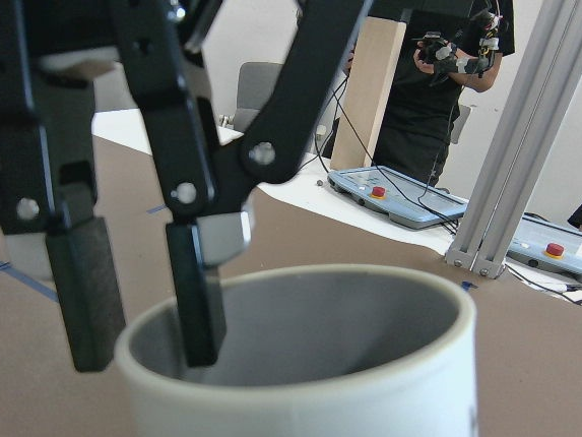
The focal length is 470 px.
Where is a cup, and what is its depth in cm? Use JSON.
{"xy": [339, 383], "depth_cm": 8.3}
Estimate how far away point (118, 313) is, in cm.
13.7
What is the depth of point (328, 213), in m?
1.014
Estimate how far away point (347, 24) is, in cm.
10.1
